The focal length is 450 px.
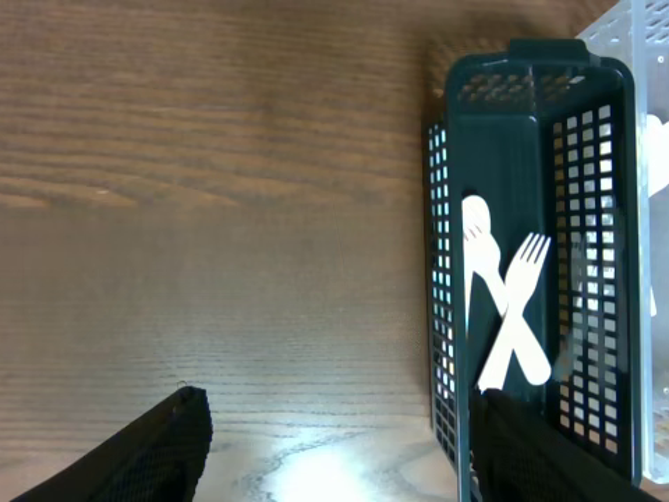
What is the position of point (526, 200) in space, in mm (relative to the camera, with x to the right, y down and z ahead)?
(157, -41, 368)

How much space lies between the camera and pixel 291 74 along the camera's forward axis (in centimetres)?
34.2

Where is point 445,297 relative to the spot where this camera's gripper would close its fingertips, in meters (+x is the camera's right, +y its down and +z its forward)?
(0.079, -0.001, 0.225)

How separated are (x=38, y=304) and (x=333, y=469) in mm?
252

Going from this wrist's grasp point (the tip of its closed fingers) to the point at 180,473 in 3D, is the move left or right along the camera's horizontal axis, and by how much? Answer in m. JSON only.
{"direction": "left", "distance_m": 0.027}

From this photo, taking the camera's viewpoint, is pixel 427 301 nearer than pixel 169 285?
No

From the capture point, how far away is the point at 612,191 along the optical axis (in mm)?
302

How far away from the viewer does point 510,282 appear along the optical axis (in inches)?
14.18

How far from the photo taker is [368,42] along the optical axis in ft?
1.15

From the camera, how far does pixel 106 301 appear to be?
1.070ft

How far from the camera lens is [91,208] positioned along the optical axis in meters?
0.32

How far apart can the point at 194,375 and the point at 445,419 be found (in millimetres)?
187

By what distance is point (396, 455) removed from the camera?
0.36 metres

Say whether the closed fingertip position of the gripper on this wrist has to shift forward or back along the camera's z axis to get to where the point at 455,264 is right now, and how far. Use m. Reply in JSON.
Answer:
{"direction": "forward", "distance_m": 0.188}

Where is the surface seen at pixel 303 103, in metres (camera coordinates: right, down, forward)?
(-0.024, -0.112, 0.344)

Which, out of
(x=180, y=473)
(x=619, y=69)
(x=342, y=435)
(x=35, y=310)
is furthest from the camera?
(x=342, y=435)

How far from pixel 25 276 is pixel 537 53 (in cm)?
37.2

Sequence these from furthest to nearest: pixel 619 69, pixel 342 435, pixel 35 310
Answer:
pixel 342 435
pixel 35 310
pixel 619 69

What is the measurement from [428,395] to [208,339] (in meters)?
0.18

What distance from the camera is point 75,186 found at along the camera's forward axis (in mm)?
320

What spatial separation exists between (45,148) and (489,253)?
338 mm

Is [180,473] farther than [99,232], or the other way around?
[99,232]

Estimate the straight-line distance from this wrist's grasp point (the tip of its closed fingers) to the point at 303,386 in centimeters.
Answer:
26.6

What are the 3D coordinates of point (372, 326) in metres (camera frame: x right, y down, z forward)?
(0.030, 0.060, 0.358)

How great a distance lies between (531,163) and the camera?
1.208 feet

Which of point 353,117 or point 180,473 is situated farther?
point 353,117

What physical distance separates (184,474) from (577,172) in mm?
339
